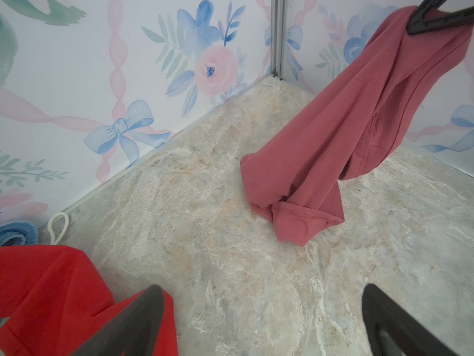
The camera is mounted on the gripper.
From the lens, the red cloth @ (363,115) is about 0.256 m away.
